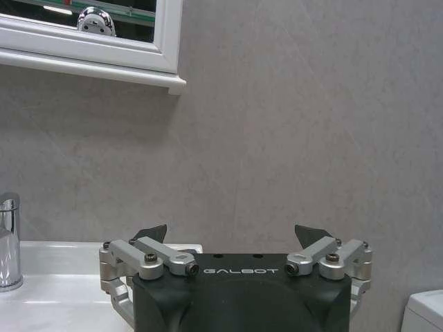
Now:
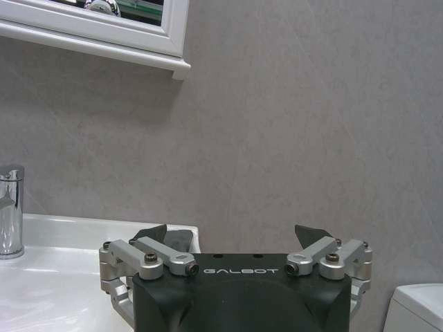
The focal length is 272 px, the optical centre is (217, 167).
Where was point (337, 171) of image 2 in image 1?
[343, 179]
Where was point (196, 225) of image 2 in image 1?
[201, 243]
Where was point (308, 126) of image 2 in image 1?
[310, 134]
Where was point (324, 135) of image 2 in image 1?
[327, 143]
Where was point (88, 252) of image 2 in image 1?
[90, 277]
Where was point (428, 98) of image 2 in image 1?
[433, 99]
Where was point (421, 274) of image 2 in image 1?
[436, 279]
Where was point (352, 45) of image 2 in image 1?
[352, 50]
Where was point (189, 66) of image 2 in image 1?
[184, 82]
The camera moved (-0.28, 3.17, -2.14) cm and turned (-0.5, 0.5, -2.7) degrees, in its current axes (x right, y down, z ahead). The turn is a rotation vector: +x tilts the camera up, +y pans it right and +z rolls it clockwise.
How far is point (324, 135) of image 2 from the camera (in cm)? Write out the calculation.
Same point in image 1: (327, 143)
Lens distortion: small
Corrected for the turn = (327, 143) rotated by (0.5, -0.5, 2.7) degrees = (325, 146)
Parallax in y = 146 - 135 = 11 px
Pixels from centre = 146 - 167 = -21 px
Depth = (focal length * move down - pixels from centre * move ahead) / parallax = (272 * 3.17 - (-21) * (-2.14)) / 11 = (862.24 - 44.94) / 11 = 817.3 / 11 = 74.3 cm
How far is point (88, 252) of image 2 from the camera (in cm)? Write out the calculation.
Same point in image 1: (90, 277)
Lens distortion: small
Corrected for the turn = (90, 277) rotated by (0.5, -0.5, 2.7) degrees = (83, 269)
Parallax in y = 269 - 252 = 17 px
Pixels from centre = 269 - 167 = 102 px
Depth = (focal length * move down - pixels from centre * move ahead) / parallax = (272 * 3.17 - 102 * (-2.14)) / 17 = (862.24 - (-218.28)) / 17 = 1080.52 / 17 = 63.6 cm
